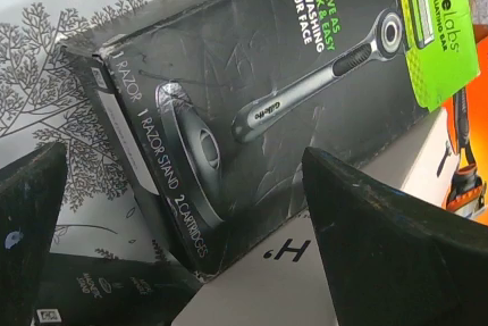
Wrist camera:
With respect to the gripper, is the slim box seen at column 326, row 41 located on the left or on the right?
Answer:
right
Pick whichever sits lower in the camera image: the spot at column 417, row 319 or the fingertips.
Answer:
the spot at column 417, row 319
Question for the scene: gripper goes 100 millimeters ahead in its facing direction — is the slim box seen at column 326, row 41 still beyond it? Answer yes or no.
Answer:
no
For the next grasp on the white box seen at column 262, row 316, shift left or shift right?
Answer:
right
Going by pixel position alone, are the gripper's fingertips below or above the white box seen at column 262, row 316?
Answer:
above
